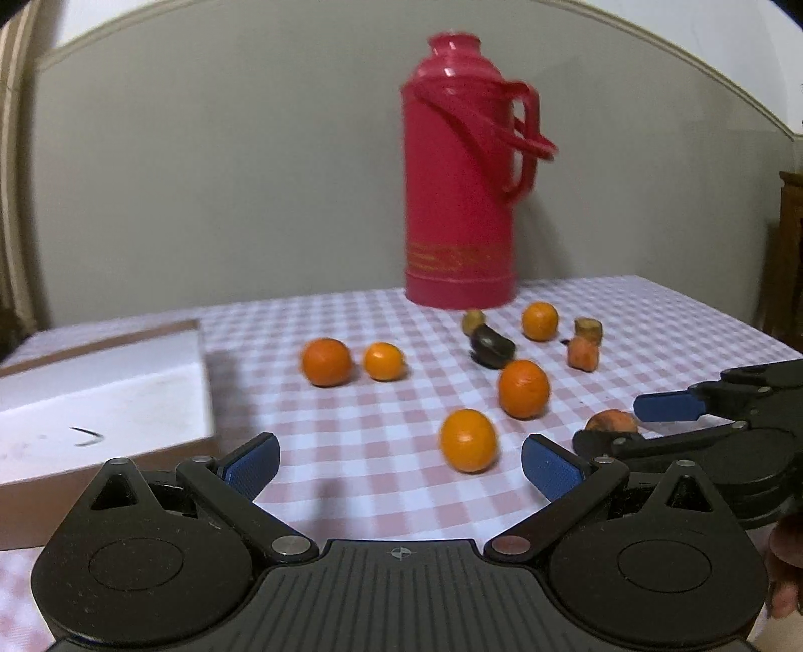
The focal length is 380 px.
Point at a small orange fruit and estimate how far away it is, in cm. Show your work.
Location: (327, 365)
Edges: (300, 362), (352, 362)
Span in the image = 352 - 300 = 52 px
Actual span ≈ 4.0 cm
Distance = focal length * actual span / span in the image = 380 * 4.0 / 52 = 29.2 cm
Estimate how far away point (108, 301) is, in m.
0.51
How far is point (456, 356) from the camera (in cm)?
33.8
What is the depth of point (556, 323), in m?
0.35
